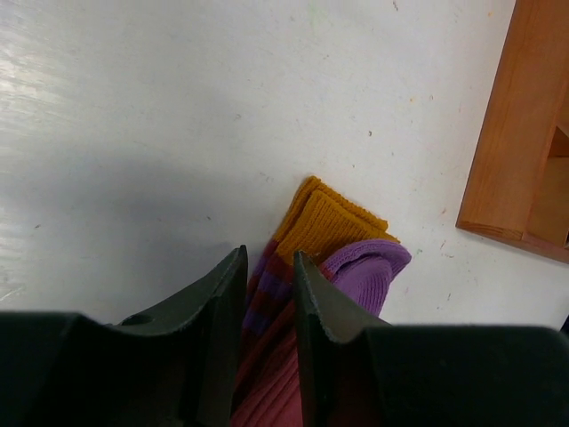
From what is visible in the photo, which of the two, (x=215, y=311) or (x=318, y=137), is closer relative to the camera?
(x=215, y=311)

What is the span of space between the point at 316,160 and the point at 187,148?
0.072 m

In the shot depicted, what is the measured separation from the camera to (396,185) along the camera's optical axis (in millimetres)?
231

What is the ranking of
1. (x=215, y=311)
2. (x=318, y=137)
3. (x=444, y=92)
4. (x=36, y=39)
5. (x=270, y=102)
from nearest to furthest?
(x=215, y=311) < (x=36, y=39) < (x=270, y=102) < (x=318, y=137) < (x=444, y=92)

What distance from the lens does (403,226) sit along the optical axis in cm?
24.3

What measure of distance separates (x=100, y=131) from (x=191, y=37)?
53mm

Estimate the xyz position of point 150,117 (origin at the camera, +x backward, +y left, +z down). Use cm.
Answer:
(-13.9, 5.3, -3.9)

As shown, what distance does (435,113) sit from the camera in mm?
242

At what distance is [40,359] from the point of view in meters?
0.032

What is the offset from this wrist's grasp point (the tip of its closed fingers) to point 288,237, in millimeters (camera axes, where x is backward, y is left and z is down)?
(-30, -9, -6)

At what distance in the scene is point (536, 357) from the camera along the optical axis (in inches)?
1.26

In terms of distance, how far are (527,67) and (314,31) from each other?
0.621ft

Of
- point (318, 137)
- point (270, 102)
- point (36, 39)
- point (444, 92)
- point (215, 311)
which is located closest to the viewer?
point (215, 311)

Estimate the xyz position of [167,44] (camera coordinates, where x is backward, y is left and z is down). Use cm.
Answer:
(-13.8, 4.6, -6.8)

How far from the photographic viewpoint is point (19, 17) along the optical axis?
11.2 cm

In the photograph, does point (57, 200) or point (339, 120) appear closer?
point (57, 200)

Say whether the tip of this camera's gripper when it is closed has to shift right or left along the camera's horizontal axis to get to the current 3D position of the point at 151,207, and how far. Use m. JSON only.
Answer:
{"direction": "left", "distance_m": 0.049}

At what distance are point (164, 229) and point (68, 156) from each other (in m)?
0.046

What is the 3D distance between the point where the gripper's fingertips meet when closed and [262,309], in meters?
0.035

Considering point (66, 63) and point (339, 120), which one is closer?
point (66, 63)

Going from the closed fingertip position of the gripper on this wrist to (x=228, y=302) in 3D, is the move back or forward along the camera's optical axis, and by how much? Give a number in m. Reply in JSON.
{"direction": "back", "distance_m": 0.047}

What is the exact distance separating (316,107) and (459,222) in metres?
0.169

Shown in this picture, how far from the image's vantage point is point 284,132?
175mm

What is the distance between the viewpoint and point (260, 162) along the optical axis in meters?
0.171

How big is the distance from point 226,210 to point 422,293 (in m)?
0.184

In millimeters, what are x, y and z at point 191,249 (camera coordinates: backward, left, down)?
(-158, 42, 15)

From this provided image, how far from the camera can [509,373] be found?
31 mm
